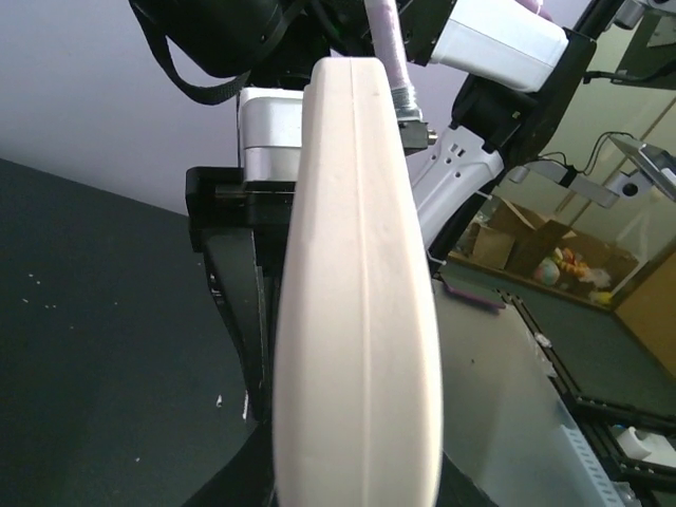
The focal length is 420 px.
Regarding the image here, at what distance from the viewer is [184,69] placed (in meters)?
0.62

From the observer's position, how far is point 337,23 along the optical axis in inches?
8.18

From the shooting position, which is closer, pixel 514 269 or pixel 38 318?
pixel 38 318

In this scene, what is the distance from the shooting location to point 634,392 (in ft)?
7.56

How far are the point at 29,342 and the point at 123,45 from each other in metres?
0.43

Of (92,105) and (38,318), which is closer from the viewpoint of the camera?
(38,318)

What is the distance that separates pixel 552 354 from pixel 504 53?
0.68 m

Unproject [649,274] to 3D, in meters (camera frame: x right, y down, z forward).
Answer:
(2.270, 0.131, 3.001)

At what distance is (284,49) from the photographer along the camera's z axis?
21.3cm

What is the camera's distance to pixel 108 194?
64.0cm

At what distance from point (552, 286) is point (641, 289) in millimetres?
630

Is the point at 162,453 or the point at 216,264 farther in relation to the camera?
the point at 216,264

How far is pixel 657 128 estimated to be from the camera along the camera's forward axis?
2.31 metres

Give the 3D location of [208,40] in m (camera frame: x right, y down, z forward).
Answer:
(-0.055, -0.091, 0.174)

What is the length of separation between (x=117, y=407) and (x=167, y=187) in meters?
0.43

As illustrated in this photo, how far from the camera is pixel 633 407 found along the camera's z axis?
2.372 ft

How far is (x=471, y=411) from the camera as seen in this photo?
80 millimetres
